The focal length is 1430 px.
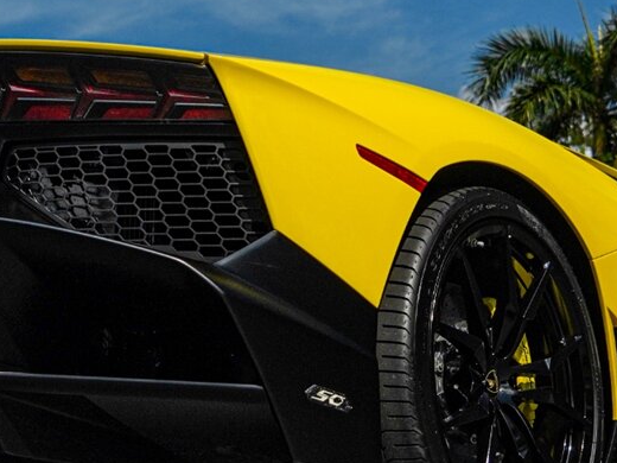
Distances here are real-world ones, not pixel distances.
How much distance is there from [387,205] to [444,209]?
8.7 inches

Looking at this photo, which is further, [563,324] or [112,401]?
[563,324]

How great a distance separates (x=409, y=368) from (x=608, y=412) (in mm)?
952

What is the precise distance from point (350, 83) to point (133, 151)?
0.58 meters

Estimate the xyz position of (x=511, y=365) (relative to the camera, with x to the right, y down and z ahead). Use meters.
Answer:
(0.54, 0.35, 3.81)

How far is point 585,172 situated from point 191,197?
151cm

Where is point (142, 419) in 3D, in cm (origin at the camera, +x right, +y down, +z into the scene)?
(-37, 42, 318)

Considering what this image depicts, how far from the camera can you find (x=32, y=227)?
3.05 meters

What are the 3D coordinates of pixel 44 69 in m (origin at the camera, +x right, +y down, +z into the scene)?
(-0.63, -0.38, 3.36)

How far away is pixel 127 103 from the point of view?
3.37m

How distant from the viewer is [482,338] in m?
3.74

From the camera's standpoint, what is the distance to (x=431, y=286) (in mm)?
3492

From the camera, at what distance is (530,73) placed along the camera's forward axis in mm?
20125

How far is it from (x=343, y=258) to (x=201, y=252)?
1.09 feet

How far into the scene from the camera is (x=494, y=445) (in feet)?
12.1

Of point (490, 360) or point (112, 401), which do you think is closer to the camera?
point (112, 401)

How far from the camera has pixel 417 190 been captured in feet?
11.5

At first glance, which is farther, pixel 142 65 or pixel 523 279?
pixel 523 279

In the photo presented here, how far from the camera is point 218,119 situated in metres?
3.36

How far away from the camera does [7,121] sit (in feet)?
11.0

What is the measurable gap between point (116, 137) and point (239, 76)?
1.06 feet
